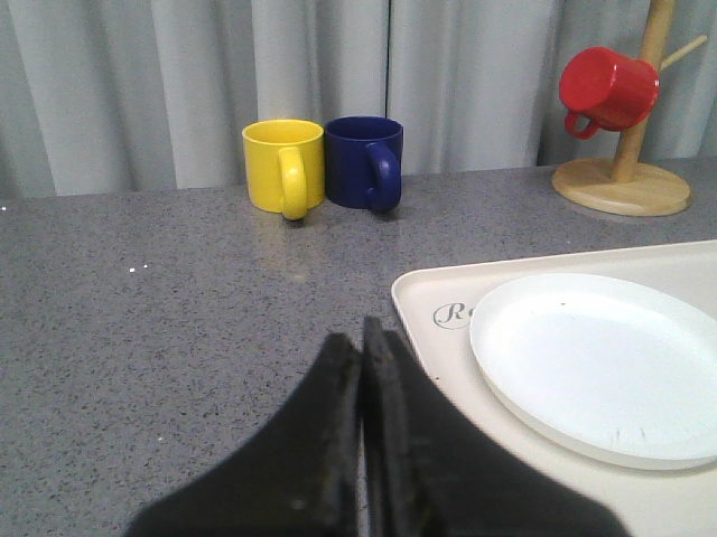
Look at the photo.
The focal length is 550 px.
**Question:** Is the width of the yellow mug at <282, 148> small enough for fingers that open to 0.036 meters?
**Answer:** No

**Question:** Looking through the camera, how would the yellow mug at <282, 148> have to move, left/right, up/down and forward/back, to end up at the blue mug at <362, 144>? In m, please.
**Answer:** Right by 0.082 meters, up by 0.005 meters, forward by 0.009 meters

